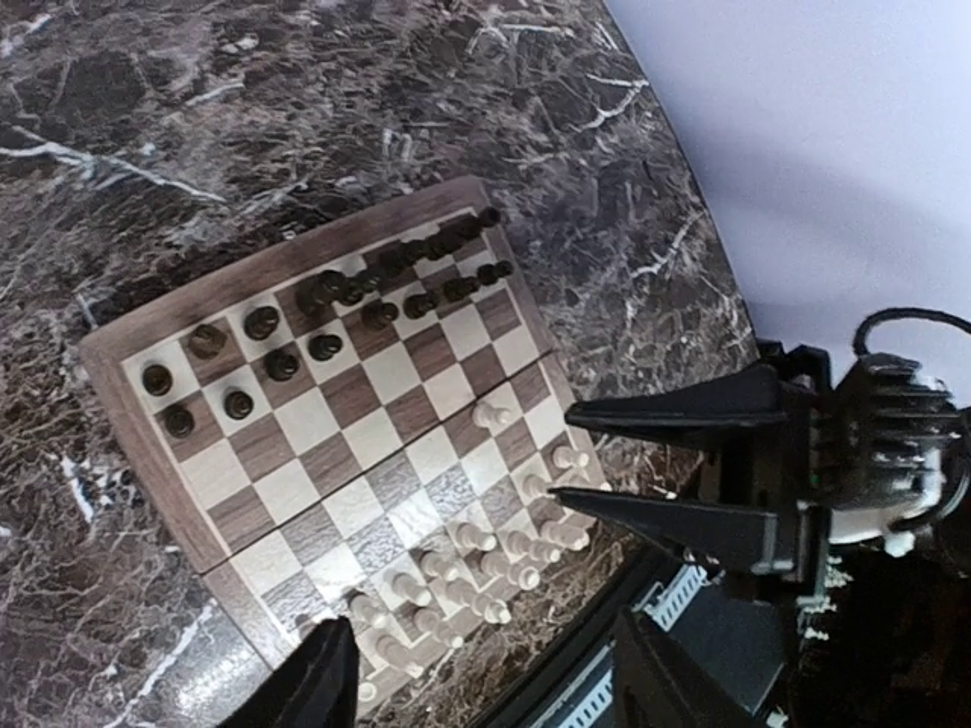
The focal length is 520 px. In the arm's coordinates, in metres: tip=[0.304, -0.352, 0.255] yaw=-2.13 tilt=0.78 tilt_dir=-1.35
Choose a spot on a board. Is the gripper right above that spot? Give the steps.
Board: at (301, 504)
Spot straight below the gripper: (263, 500)
Gap right in the image ≈ 0.022 m
Gap up in the image ≈ -0.004 m
Image right, in the arm's axes = (cos(yaw), sin(yaw)) = (cos(-2.13), sin(-2.13)) = (-0.531, -0.848)
Image up, in the arm's axes = (-sin(yaw), cos(yaw)) = (0.848, -0.531)
Move = gap right * image right + gap up * image up = 0.022 * (-0.531, -0.848) + (-0.004) * (0.848, -0.531) = (-0.015, -0.017) m
New position = tip + move = (0.304, -0.352) + (-0.015, -0.017) = (0.289, -0.369) m
Length of the move = sqrt((-0.015)^2 + (-0.017)^2) = 0.023 m
Lined up (within 0.02 m)? 0.023 >= 0.02, so no
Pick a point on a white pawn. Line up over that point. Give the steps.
White pawn: at (471, 537)
Spot straight below the gripper: (263, 500)
Gap right in the image ≈ 0.131 m
Gap up in the image ≈ -0.034 m
Image right, in the arm's axes = (cos(yaw), sin(yaw)) = (cos(-2.13), sin(-2.13)) = (-0.531, -0.848)
Image up, in the arm's axes = (-sin(yaw), cos(yaw)) = (0.848, -0.531)
Move = gap right * image right + gap up * image up = 0.131 * (-0.531, -0.848) + (-0.034) * (0.848, -0.531) = (-0.098, -0.093) m
New position = tip + move = (0.304, -0.352) + (-0.098, -0.093) = (0.206, -0.445) m
Length of the move = sqrt((-0.098)^2 + (-0.093)^2) = 0.135 m
Already lined up (within 0.02 m)? 0.135 >= 0.02, so no
